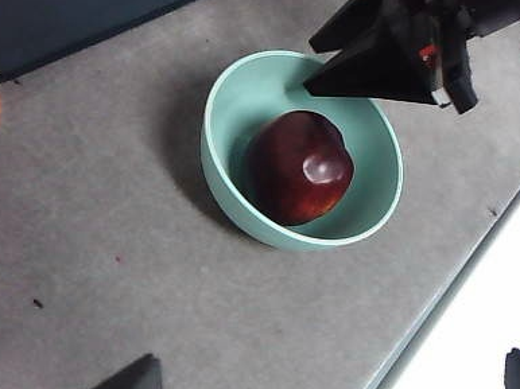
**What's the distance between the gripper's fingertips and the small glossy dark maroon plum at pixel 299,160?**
222 mm.

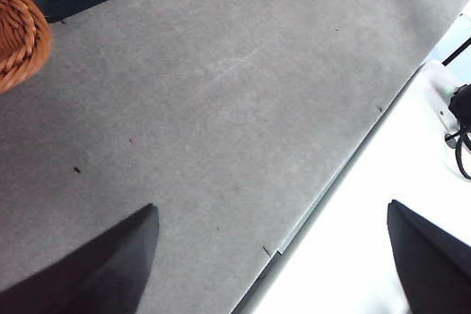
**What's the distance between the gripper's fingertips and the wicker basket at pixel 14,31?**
228 mm.

